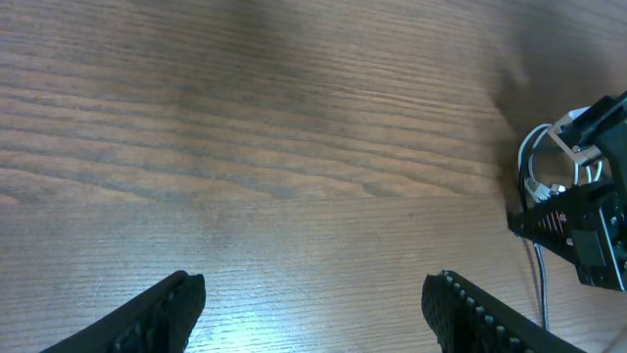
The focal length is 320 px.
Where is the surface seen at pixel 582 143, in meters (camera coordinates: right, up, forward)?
(0.206, 0.026, 0.243)

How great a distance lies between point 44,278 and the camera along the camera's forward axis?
20.1 cm

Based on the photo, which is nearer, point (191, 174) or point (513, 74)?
point (191, 174)

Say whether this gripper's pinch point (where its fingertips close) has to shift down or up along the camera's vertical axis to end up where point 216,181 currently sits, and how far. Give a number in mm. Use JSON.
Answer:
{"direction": "up", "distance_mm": 30}

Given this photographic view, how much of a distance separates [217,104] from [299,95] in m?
0.065

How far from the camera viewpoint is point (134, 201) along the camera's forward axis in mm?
219

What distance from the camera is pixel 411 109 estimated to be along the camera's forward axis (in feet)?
0.968

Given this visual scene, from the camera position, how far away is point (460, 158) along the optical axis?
1.019 feet

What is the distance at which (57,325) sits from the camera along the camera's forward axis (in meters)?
0.202

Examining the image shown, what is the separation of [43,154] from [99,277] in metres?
0.088

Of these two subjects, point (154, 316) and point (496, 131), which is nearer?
point (154, 316)

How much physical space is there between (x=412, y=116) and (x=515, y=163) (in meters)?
0.134

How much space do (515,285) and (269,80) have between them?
0.316 m

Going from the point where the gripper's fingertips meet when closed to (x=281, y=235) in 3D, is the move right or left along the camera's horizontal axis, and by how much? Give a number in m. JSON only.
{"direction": "left", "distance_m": 0.026}

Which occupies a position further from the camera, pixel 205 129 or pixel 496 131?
pixel 496 131

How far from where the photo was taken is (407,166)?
291 millimetres

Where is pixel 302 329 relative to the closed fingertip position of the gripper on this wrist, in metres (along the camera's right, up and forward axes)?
(-0.010, -0.088, 0.157)

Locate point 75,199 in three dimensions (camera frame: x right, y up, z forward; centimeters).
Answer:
(-15.9, -1.5, 20.8)

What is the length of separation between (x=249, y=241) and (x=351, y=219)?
0.086 metres

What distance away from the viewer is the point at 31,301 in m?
0.199

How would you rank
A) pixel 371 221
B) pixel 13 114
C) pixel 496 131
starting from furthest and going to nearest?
pixel 496 131 > pixel 371 221 > pixel 13 114

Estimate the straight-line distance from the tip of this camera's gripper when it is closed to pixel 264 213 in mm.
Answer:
157

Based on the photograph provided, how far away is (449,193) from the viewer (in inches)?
11.97

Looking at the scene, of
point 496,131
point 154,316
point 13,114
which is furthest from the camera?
point 496,131

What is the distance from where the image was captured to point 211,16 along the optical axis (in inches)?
9.51

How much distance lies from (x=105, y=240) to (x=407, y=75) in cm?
27.8

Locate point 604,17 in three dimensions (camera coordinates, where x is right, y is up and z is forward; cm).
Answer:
(35.8, 19.8, 39.1)
